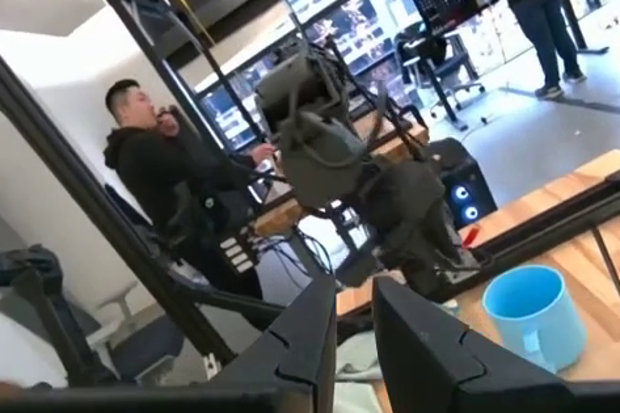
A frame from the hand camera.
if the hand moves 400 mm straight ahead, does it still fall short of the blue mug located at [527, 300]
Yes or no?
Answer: No
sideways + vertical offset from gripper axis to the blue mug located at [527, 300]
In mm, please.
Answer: 222 mm to the right, then 201 mm down
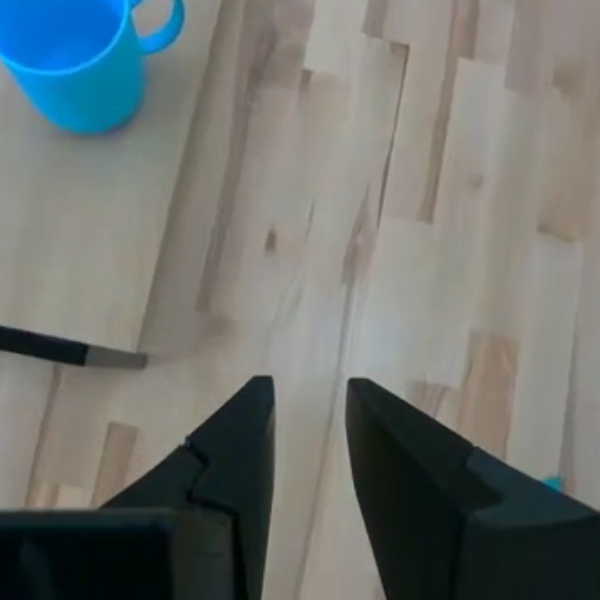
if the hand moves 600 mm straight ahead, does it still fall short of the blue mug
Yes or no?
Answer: No
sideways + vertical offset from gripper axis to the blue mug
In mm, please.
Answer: 144 mm to the left, then 96 mm up
